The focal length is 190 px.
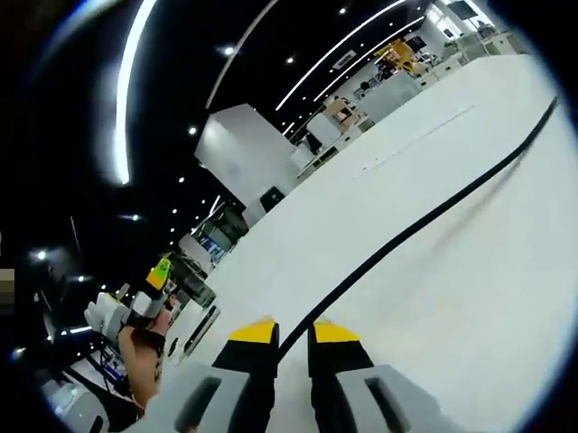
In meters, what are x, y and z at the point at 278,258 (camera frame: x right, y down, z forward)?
(-0.029, 0.060, 0.401)

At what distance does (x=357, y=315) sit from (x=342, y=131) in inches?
101.80

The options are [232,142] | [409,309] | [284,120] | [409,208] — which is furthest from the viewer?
[284,120]

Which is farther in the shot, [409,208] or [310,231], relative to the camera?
[310,231]

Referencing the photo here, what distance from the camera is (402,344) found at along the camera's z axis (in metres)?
0.087

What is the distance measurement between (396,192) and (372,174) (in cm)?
12.2

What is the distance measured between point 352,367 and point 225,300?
489 mm

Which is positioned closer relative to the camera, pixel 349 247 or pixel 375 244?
pixel 375 244

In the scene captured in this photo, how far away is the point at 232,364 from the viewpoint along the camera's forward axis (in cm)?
6.9

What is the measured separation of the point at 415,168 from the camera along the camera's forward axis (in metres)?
0.210

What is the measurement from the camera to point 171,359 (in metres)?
0.390

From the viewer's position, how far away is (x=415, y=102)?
18.81 inches

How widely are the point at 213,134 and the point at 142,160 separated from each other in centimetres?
140.5

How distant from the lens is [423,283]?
4.16 inches

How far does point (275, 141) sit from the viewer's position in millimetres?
3247

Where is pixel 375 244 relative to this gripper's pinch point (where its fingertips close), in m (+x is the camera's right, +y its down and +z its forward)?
(0.073, -0.040, 0.055)

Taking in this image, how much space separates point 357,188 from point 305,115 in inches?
229.39

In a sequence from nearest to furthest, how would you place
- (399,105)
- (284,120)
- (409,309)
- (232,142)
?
(409,309)
(399,105)
(232,142)
(284,120)

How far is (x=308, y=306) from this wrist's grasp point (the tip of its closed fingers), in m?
0.074

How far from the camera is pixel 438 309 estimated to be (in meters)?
0.082

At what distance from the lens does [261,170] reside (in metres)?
2.922

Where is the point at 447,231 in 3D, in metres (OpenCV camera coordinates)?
(0.121, 0.001, 0.113)

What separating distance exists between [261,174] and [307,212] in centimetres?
265.4

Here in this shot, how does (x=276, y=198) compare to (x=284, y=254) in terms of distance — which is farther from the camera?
(x=276, y=198)

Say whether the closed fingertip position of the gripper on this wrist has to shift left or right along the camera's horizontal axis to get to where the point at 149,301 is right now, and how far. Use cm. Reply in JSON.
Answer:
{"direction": "left", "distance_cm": 22.1}

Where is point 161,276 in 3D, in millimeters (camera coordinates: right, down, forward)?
(-195, 69, 230)

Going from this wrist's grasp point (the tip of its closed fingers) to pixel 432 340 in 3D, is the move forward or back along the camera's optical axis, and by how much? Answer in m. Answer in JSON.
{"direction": "back", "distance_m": 0.056}
